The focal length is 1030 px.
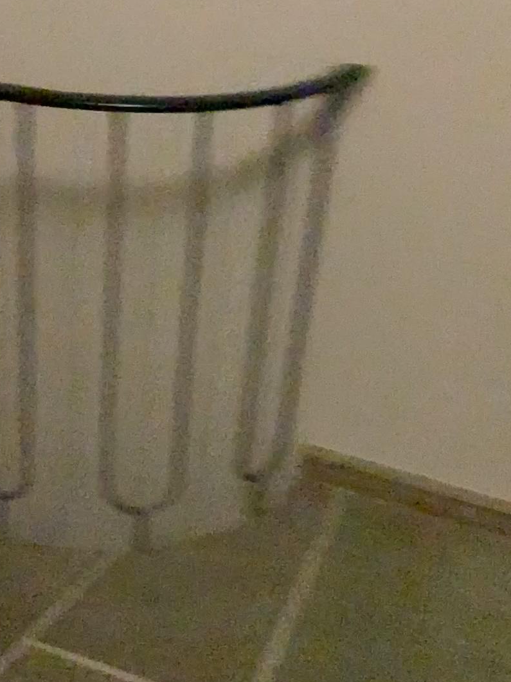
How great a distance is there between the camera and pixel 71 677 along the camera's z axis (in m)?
1.74

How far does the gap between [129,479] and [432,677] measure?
94cm

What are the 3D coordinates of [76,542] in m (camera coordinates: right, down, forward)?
(-0.46, 0.52, 2.64)

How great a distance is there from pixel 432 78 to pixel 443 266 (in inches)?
14.4

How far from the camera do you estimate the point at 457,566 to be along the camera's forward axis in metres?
2.08

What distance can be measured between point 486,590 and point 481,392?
39 centimetres

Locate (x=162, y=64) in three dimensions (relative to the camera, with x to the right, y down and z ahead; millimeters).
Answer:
(-180, -541, 1993)

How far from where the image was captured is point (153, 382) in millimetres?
2348

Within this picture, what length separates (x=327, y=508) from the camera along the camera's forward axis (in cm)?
222

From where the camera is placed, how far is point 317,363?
219cm

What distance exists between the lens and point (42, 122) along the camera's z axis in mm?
2134

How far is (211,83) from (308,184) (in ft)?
0.89

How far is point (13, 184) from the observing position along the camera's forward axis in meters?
2.22

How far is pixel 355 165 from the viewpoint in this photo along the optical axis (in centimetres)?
197

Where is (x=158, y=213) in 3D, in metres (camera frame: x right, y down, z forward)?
(-0.20, -0.27, 2.16)

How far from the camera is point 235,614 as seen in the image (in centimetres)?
191
